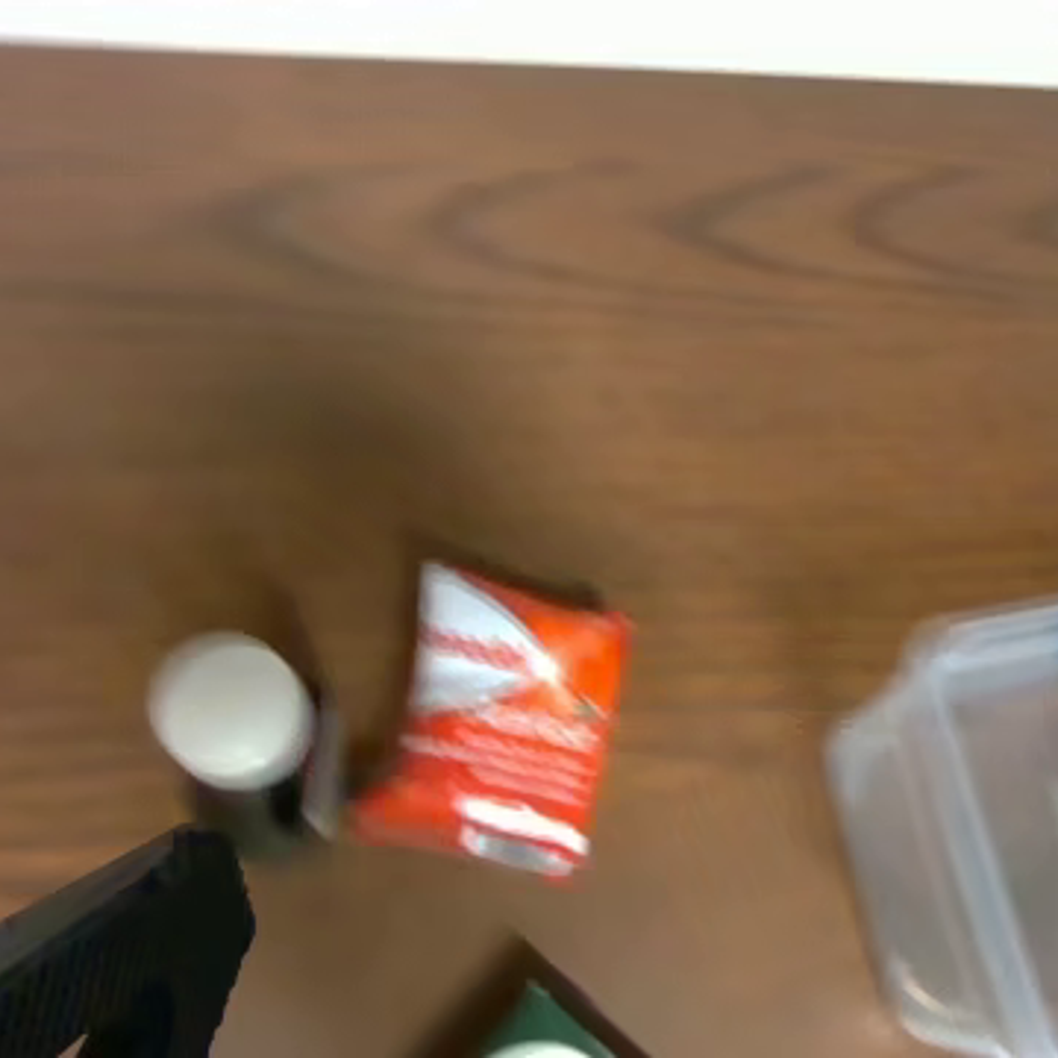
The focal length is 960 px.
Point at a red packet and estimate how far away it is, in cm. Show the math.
Position in the image: (486, 792)
Endpoints: (464, 852), (534, 597)
Span in pixels = sqrt((534 - 464)^2 + (852 - 597)^2) = 264 px
Actual span: about 8.3 cm
Depth = focal length * actual span / span in pixels = 960 * 8.3 / 264 = 30.2 cm
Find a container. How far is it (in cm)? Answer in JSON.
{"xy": [971, 856], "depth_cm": 25.2}
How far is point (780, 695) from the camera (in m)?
0.363
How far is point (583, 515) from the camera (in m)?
0.374
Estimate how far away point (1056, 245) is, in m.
0.505
